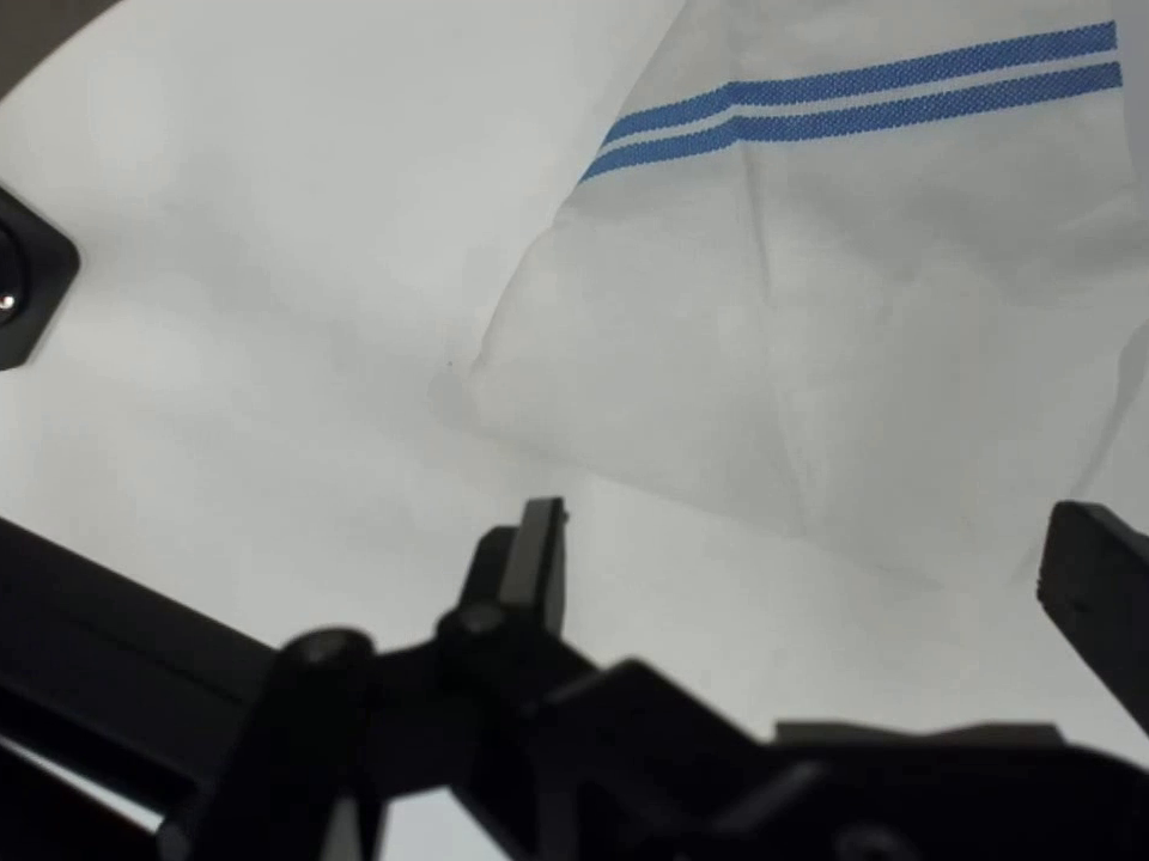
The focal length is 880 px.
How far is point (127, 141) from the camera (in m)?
0.414
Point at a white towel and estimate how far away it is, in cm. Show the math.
Location: (822, 309)
Opposite edges: (599, 153), (1133, 330)
Apparent size = √((1133 - 599)² + (330 - 153)²) = 563 px
Physical size ≈ 21.4 cm
Distance = focal length × physical size / apparent size = 880 × 21.4 / 563 = 33.4 cm
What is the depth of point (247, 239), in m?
0.420
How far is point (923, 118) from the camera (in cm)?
32.2
